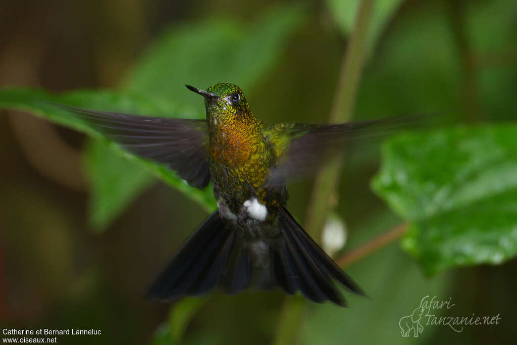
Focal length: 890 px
### I'm wondering whether the golden-breasted puffleg is less wide than 6 cm. Answer yes or no.
No

### i need the depth for the green leaf at column 111, row 181
In cm, please.
47.3 cm

### depth of the golden-breasted puffleg
In cm, please.
33.6 cm

